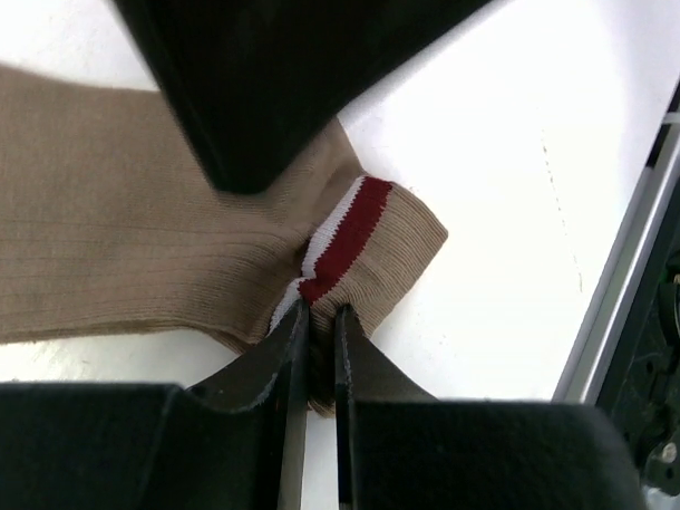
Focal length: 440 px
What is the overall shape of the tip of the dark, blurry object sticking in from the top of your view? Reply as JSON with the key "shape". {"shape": "rounded corner"}
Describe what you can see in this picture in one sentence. Black gripper fingers are pinching a brown knitted fabric item with a striped band over a white surface, with a blurry dark object above and a metal edge at the right.
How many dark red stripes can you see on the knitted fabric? Just one
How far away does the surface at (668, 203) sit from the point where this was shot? Roughly 26.1 cm from the viewpoint.
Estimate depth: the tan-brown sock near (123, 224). Roughly 13.7 cm from the viewpoint.
